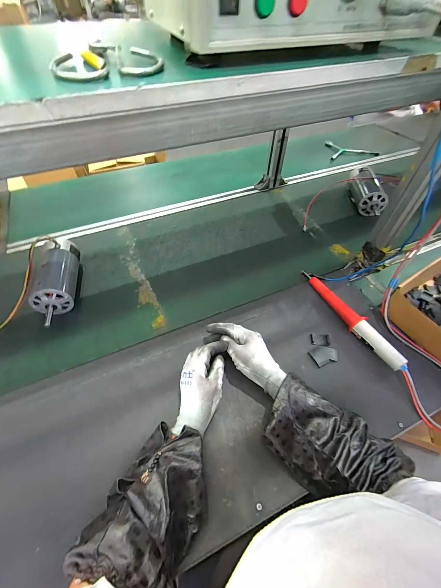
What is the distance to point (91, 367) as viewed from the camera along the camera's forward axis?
50.4 cm

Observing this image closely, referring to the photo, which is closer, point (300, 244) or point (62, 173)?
point (300, 244)

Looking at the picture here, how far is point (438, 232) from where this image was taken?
795 millimetres

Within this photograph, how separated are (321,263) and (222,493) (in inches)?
20.93

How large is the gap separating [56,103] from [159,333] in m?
0.412

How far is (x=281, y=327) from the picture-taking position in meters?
0.559

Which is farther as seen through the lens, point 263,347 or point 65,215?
point 65,215

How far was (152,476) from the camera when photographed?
1.138ft

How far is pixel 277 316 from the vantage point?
0.575m

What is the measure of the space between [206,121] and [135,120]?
2.95 inches

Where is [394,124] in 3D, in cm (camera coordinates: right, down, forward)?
(89.9, -87.7, 136.3)

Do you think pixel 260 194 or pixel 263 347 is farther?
pixel 260 194

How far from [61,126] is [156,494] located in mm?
421

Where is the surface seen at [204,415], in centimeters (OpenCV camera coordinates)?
(-2.5, 18.3, 39.6)

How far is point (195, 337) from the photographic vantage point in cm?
54.3

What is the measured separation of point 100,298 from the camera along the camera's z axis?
2.021 feet

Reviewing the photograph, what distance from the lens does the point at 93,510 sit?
37.4 centimetres

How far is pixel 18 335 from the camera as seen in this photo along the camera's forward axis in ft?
1.798

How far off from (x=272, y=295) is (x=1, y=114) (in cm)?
51.7

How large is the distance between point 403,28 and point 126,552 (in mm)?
702

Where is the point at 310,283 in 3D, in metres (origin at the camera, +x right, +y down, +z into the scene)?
(0.214, -0.025, 0.626)

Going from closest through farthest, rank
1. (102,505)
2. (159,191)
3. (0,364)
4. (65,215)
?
(102,505), (0,364), (65,215), (159,191)

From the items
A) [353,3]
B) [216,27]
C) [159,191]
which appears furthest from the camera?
[159,191]
